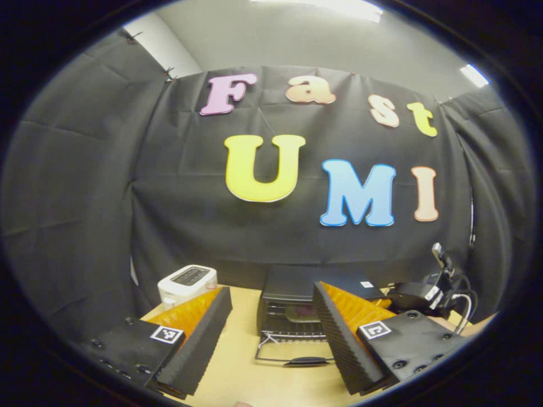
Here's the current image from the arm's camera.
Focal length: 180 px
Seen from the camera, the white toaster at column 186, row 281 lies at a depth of 0.51 m.
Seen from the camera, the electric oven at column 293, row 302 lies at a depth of 0.39 m.
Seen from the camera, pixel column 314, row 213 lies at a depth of 0.74 m.
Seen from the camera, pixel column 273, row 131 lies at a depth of 0.80 m.
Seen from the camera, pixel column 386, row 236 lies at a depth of 0.71 m.
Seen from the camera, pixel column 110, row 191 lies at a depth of 0.57 m.
